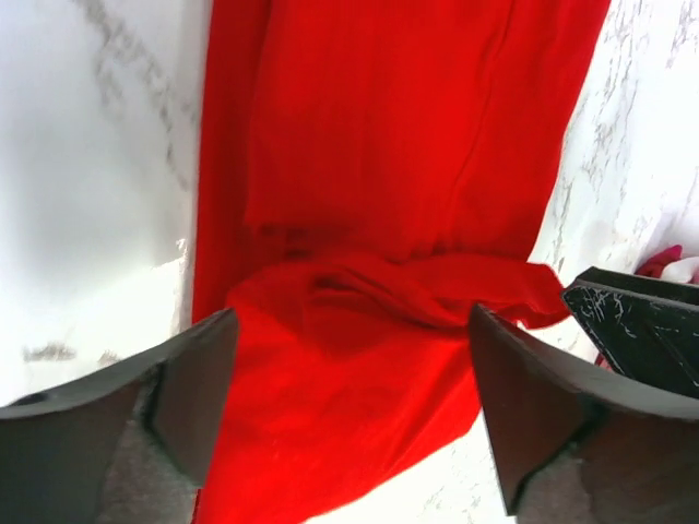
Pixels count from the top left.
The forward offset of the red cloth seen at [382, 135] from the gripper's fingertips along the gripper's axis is 0.095 metres.
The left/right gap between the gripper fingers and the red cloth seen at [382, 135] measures 0.015 metres to the right.
